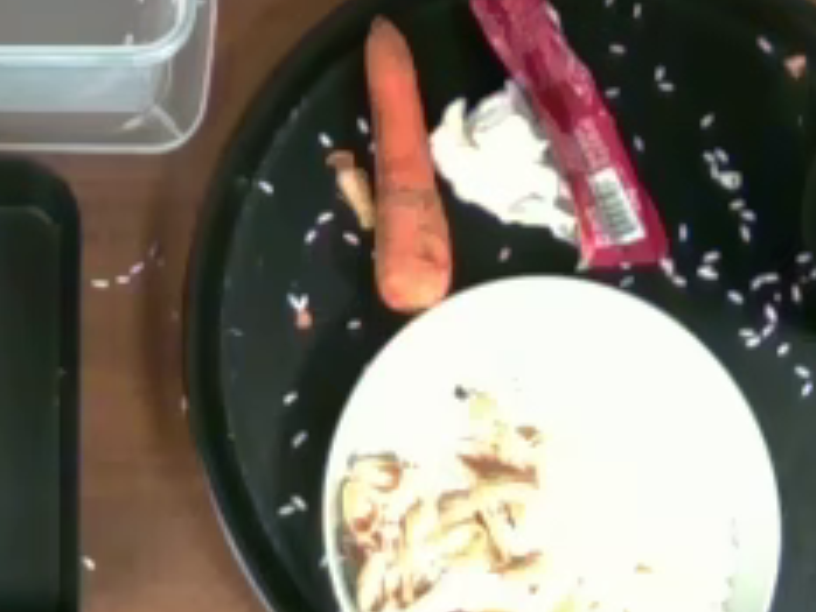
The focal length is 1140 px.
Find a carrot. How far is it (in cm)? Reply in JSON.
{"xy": [415, 225], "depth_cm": 45.6}
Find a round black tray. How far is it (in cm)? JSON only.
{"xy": [677, 19], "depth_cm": 52.5}
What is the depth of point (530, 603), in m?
0.439
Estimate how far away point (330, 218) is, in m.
0.478
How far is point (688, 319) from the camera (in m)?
0.491
